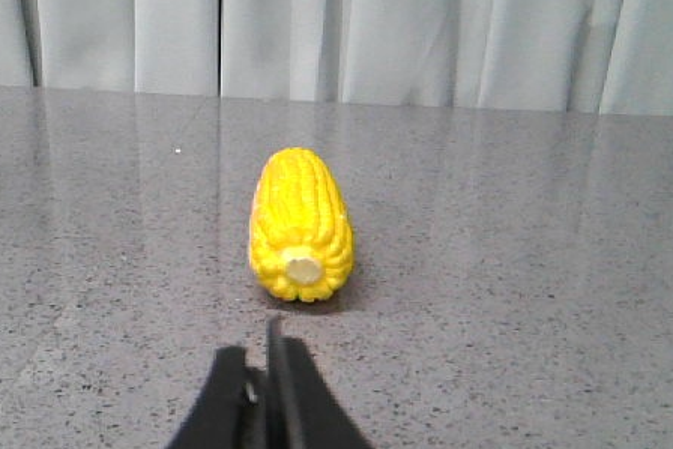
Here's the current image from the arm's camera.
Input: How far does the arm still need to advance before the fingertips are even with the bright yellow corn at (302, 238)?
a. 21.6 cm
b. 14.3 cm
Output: a. 21.6 cm
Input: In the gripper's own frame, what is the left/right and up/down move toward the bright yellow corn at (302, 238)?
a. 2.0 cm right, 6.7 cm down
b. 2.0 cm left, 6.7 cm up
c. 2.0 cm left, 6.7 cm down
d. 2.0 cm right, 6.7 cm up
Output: a. 2.0 cm right, 6.7 cm down
